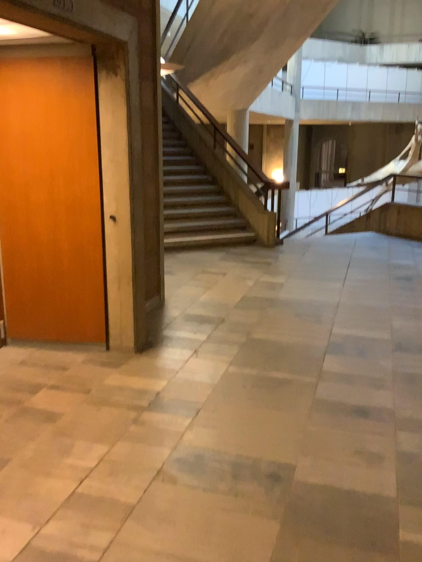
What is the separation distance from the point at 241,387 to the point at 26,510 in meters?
1.54

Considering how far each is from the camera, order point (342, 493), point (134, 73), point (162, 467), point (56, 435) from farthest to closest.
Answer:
point (134, 73), point (56, 435), point (162, 467), point (342, 493)

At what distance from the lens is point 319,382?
3.54m

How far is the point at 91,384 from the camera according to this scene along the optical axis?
3483 mm

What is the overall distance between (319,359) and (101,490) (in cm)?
197

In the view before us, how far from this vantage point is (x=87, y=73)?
347 centimetres

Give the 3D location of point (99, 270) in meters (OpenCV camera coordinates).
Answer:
(-0.77, -0.07, 3.76)

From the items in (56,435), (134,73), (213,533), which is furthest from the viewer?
(134,73)

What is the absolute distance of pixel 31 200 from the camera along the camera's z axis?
371 cm

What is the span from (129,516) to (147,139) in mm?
2437

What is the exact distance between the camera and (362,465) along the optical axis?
8.65ft

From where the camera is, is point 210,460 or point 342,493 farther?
point 210,460

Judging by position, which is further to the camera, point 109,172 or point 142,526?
point 109,172

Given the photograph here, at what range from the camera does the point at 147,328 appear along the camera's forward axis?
4028mm

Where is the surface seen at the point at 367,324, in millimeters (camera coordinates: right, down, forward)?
(1323, 362, 4615)

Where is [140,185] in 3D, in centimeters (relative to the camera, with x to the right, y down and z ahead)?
(-49, -66, 372)

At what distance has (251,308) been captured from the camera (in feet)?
16.4

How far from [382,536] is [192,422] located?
117 cm

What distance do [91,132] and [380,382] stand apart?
8.18ft

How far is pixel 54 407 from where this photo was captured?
3.18m

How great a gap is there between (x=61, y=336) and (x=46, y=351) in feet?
0.52

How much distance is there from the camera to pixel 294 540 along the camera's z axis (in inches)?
84.3

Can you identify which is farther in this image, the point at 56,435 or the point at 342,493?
the point at 56,435
